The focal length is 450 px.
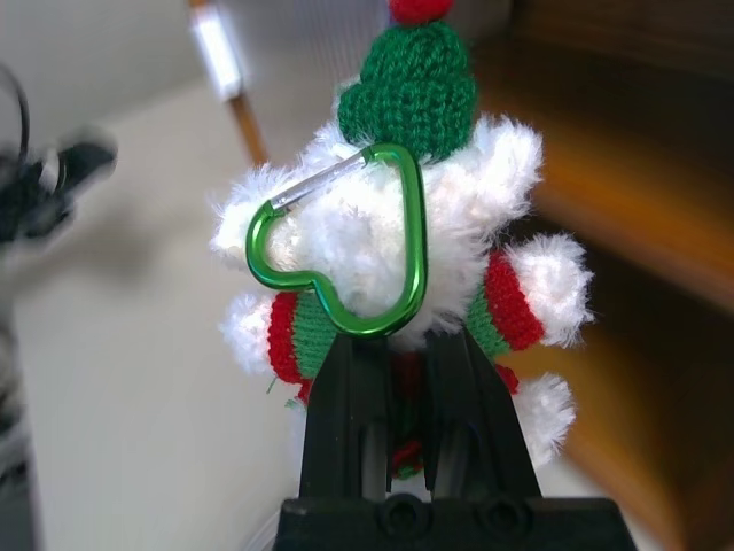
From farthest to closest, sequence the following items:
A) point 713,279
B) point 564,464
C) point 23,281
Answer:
point 23,281
point 564,464
point 713,279

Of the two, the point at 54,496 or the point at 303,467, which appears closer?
the point at 303,467

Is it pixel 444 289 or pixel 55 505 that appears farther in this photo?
pixel 55 505

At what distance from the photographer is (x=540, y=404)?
0.104 metres

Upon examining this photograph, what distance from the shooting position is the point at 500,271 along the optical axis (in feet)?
0.323

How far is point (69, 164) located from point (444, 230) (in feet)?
1.064

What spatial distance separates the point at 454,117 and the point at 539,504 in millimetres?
72

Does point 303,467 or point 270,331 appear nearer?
point 303,467

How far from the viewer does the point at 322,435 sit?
0.237 feet

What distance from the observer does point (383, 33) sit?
0.099m

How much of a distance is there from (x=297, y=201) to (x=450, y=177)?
0.033 m

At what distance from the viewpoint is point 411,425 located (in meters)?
0.094

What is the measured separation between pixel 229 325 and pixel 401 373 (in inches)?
1.84

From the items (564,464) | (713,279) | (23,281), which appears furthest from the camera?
(23,281)

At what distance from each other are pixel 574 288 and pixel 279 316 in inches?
2.58

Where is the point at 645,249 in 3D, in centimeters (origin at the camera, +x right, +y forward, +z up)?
(10.4, 16.6, 0.9)

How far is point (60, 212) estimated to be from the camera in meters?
0.326

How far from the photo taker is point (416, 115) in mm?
93

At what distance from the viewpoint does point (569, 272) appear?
9.9cm

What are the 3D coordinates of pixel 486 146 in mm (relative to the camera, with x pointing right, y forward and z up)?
(27, 97, 28)

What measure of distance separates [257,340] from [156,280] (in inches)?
13.79

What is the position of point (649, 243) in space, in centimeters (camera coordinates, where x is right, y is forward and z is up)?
(10.5, 16.4, 1.1)

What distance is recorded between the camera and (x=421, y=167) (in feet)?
0.314
